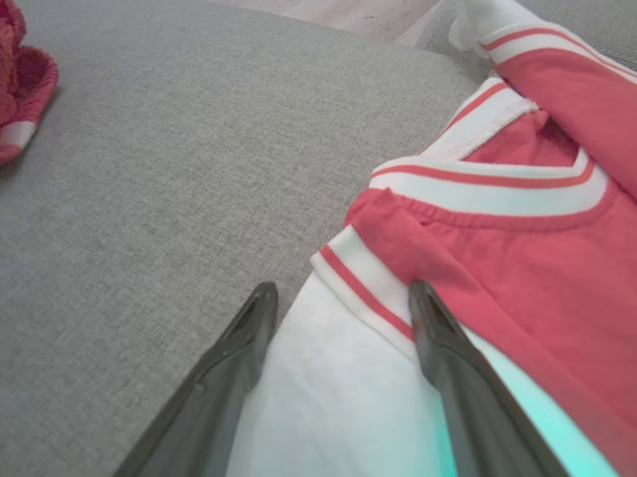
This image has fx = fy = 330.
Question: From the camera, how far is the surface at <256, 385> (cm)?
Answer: ~8.5 cm

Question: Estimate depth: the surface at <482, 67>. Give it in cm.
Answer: ~21.1 cm

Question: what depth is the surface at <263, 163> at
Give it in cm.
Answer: ~14.3 cm

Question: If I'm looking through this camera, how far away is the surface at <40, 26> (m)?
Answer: ~0.273 m

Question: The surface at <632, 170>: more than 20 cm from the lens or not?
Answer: no

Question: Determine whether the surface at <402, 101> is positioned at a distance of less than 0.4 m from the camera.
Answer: yes

